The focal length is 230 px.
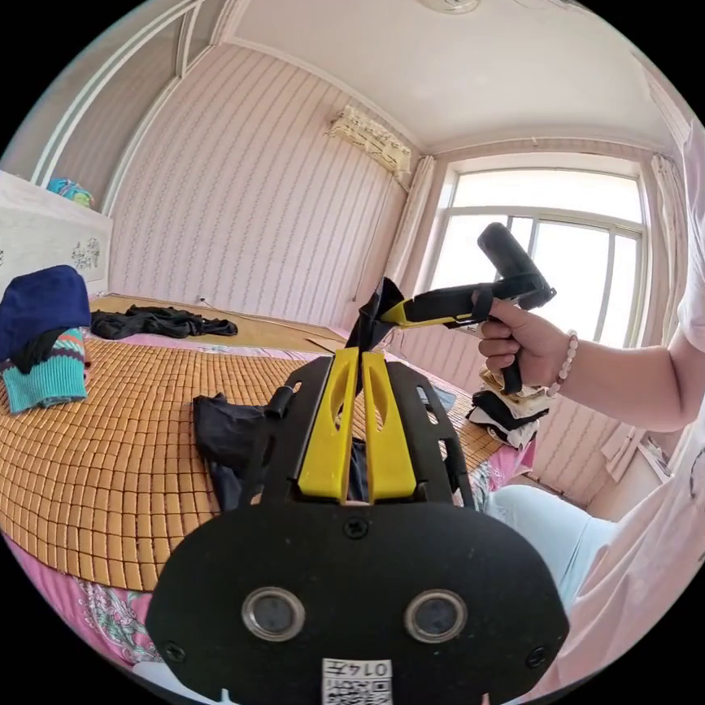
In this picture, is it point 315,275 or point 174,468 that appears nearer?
point 174,468

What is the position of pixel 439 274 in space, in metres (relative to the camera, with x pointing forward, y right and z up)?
(2.466, 1.012, 0.914)

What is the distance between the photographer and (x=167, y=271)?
1488 mm

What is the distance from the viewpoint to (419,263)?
2.426 metres

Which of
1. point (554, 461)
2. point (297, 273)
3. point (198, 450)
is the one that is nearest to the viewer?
point (198, 450)

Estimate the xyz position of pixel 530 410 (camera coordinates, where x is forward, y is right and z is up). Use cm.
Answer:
(70.6, 68.6, -22.8)

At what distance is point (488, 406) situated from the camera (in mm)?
860

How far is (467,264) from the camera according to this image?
220.7 centimetres

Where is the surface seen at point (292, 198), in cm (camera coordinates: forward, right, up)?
(185.1, -58.9, 144.9)

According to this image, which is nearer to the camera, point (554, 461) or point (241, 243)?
point (554, 461)

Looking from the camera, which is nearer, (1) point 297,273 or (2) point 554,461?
(2) point 554,461

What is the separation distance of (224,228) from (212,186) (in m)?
0.409

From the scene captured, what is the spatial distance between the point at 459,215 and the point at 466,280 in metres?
0.869

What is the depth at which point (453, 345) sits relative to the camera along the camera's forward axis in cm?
208.8

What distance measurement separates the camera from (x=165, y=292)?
1525mm

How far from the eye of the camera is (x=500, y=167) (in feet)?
5.871

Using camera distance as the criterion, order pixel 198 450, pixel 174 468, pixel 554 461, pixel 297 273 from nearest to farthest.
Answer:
pixel 174 468, pixel 198 450, pixel 554 461, pixel 297 273

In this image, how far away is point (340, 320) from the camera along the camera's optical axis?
102.55 inches

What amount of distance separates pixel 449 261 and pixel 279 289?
1.895 m

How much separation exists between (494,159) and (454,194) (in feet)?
2.332

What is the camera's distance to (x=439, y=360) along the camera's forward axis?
7.177 feet

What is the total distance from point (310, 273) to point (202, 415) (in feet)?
6.537

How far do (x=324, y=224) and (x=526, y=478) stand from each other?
3.026 metres
